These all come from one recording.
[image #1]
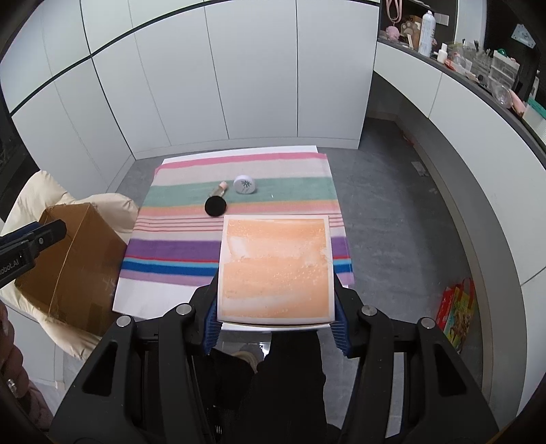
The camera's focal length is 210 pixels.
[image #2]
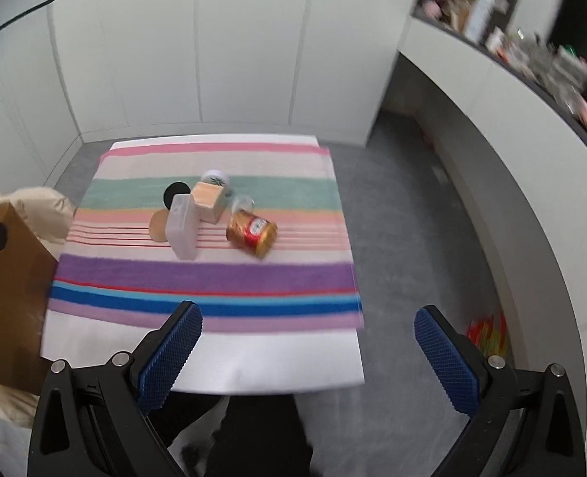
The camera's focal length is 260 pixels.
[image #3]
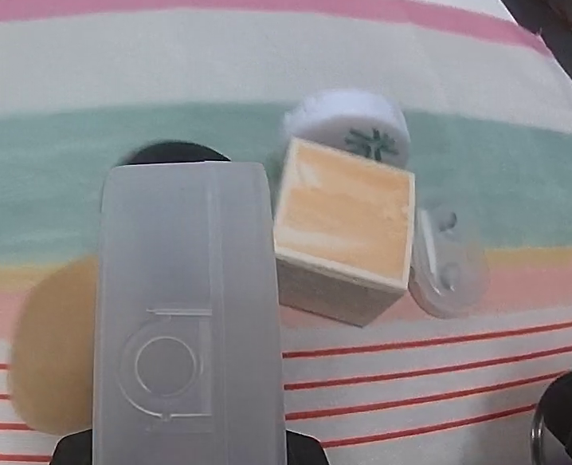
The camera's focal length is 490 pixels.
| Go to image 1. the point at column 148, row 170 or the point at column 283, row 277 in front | the point at column 283, row 277 |
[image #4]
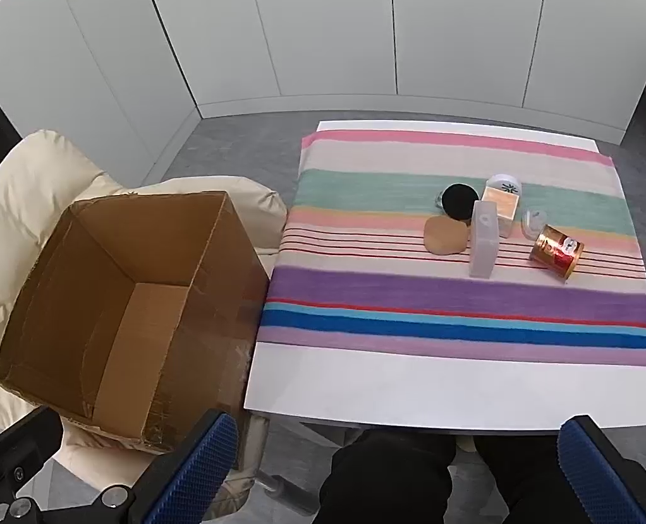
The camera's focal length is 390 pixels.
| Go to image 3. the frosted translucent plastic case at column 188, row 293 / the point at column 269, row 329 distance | 1.4 centimetres |
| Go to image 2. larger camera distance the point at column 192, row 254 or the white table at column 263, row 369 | the point at column 192, row 254 |
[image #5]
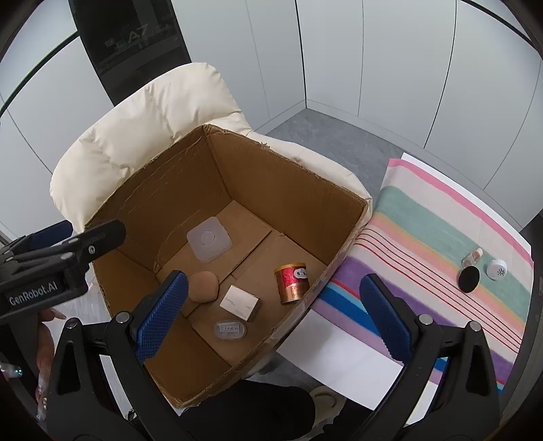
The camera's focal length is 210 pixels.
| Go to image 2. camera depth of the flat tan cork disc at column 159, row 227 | 40.8 centimetres |
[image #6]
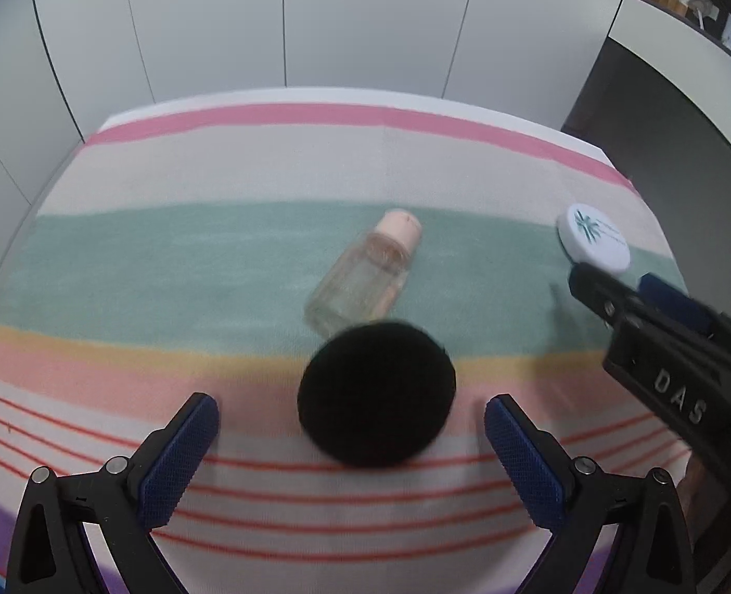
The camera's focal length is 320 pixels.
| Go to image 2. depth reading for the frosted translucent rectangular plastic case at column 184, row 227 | 33.9 centimetres |
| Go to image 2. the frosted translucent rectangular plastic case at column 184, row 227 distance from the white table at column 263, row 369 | 22.4 centimetres |
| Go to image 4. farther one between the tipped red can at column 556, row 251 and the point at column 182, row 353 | the tipped red can at column 556, row 251 |
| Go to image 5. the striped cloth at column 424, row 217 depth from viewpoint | 35.2 centimetres |
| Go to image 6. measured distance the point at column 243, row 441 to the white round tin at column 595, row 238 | 22.0 centimetres |
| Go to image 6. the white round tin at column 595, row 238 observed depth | 16.3 centimetres |
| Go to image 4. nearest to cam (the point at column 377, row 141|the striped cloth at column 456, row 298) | the striped cloth at column 456, row 298 |
